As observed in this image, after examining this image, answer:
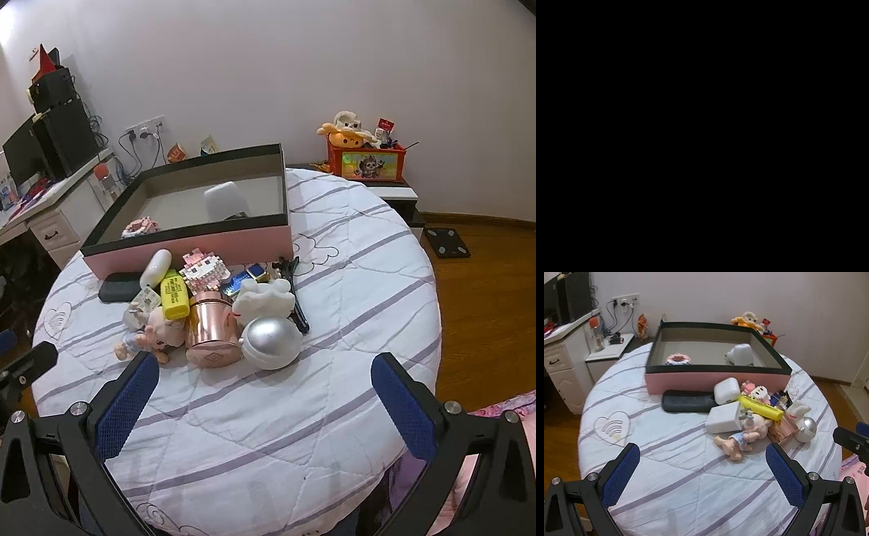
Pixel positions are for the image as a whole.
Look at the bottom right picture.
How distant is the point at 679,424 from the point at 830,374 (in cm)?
250.5

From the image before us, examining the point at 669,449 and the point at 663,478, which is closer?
the point at 663,478

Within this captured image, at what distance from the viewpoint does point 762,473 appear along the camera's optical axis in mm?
182

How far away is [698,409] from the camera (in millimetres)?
246

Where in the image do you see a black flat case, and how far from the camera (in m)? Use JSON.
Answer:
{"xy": [688, 402], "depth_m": 0.246}

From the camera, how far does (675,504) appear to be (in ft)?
0.48

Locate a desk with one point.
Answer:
(544,342)

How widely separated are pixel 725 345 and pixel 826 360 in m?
1.97

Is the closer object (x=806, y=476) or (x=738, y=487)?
(x=806, y=476)

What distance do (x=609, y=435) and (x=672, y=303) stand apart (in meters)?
1.15

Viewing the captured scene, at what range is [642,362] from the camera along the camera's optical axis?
324mm

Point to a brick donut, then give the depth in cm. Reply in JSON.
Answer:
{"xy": [679, 359], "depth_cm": 30.3}

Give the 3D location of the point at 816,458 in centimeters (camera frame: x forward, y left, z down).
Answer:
(19.7, -19.0, 9.5)

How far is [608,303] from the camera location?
83.3 cm

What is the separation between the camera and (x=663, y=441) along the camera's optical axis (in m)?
0.20

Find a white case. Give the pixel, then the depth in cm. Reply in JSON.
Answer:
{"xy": [726, 391], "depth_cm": 23.4}

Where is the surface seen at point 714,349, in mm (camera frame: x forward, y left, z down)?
(397, -24, -150)

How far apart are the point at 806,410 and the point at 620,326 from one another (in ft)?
4.48

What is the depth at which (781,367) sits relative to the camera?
0.30 m

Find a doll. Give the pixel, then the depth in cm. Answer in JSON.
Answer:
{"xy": [742, 437], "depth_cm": 19.0}

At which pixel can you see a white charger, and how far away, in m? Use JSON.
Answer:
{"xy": [723, 420], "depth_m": 0.204}

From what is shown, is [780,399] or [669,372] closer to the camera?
[669,372]

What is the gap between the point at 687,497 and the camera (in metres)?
0.15
